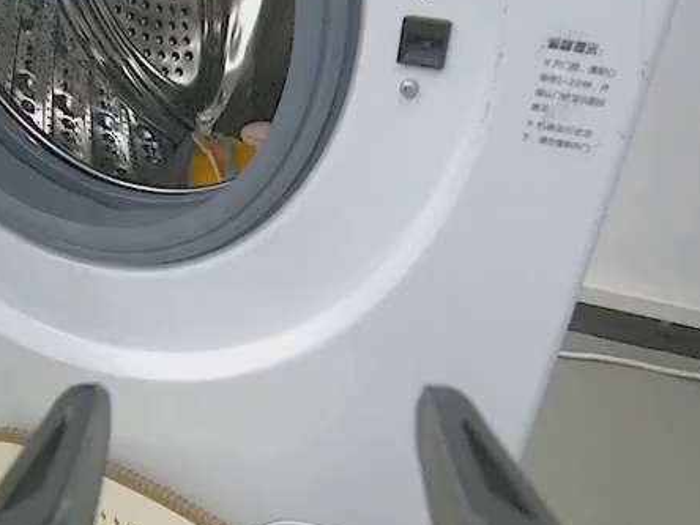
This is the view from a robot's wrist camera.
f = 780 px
- Which is closer to where the photo was taken from, the surface at [148, 96] or the surface at [513, 167]? Reply in plain English.
- I'd say the surface at [513, 167].
- Camera distance of the surface at [672, 101]? [inches] Reply in plain English.
- The camera is 34 in from the surface at [672, 101].
- Roughly how much farther back than the surface at [486, 306] is the surface at [8, 155]? [inches] Reply in plain English.
- 5 in.
- what depth is the surface at [264, 462] at
[inches] Reply in plain English.
- Depth: 21 in.
- How far away from the viewer does the surface at [552, 446] sit? [inches] Reply in plain English.
- 33 in.
